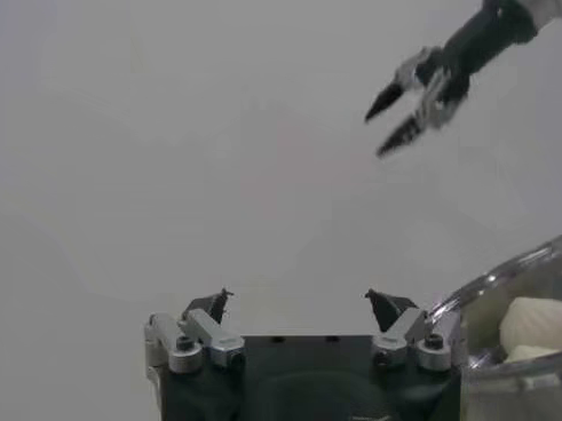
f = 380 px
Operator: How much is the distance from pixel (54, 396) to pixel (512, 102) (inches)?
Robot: about 33.0 inches
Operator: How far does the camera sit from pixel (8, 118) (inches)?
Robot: about 20.4 inches
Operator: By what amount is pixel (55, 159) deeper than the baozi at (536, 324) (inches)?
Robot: about 6.6 inches
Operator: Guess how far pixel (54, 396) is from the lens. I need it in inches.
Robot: about 18.8 inches
